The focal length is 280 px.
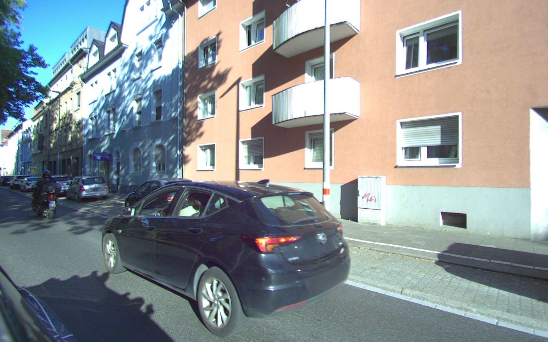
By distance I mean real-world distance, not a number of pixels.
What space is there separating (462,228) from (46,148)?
52205mm

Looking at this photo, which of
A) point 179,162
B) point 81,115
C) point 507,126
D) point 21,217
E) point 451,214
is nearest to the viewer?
point 507,126

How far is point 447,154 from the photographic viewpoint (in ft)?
26.0

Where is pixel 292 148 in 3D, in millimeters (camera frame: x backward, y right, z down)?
(-11048, 876, -826)

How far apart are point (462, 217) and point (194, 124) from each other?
12850mm

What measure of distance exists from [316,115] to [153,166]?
13973 mm

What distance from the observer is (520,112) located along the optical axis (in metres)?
6.60

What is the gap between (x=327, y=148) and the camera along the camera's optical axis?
10.5m

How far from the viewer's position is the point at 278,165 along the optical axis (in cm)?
1154

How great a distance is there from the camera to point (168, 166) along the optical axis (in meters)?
17.7

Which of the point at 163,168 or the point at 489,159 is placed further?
the point at 163,168

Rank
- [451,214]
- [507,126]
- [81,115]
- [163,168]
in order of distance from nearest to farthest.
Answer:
[507,126]
[451,214]
[163,168]
[81,115]

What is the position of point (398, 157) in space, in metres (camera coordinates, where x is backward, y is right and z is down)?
(-8.41, 3.78, -0.35)

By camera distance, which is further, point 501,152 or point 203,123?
point 203,123

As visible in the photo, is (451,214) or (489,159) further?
(451,214)

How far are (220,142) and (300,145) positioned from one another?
4865mm

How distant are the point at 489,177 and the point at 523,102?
1821 mm

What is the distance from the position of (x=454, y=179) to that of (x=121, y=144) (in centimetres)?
2285

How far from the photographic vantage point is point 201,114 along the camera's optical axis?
1560cm

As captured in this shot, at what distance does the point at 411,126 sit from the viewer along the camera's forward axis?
836cm

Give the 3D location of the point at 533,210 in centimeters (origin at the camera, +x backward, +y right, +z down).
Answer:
(-642, 595, 88)

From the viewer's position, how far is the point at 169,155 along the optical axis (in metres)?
17.6

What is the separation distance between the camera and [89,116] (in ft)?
93.2
